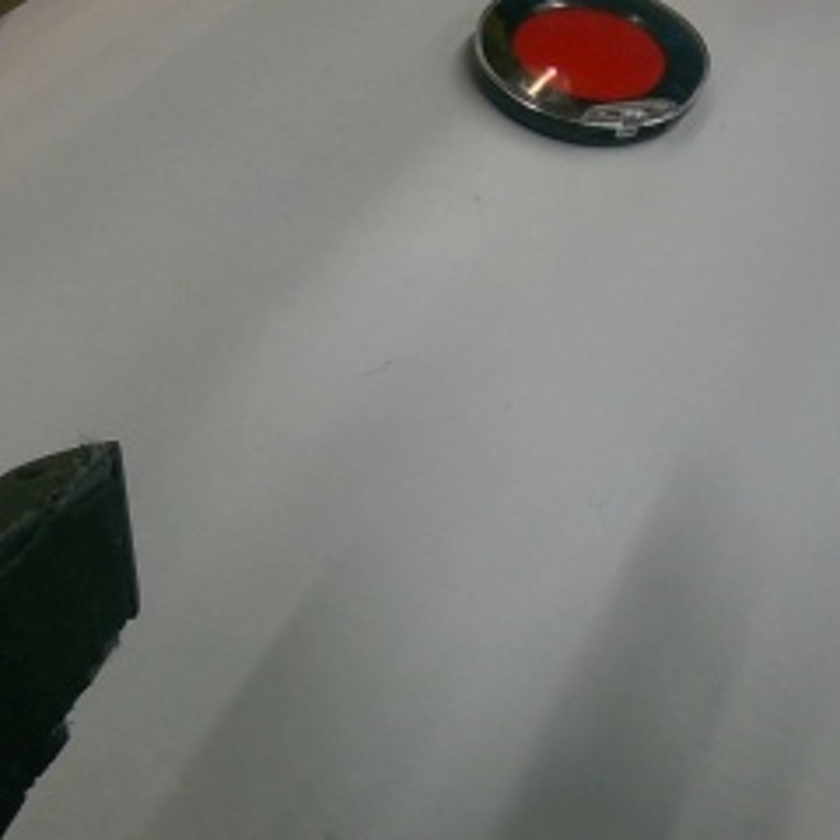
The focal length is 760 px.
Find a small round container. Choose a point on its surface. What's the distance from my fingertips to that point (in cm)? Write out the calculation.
Where the fingertips would meet: pixel (499, 470), depth ≈ 11.4 cm
Small round container: pixel (589, 64), depth ≈ 19.9 cm
Forward = object depth - fingertip depth = 19.9 - 11.4 = 8.5 cm
Right of the fingertips ≈ 3.1 cm
Down from the fingertips ≈ -10.1 cm
Straight-line distance = √(forward² + right² + down²) = √(8.5² + 3.1² + (-10.1)²) = 13.6 cm
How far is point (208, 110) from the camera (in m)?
0.193
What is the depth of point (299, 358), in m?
0.157
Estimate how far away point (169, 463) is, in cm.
14.3
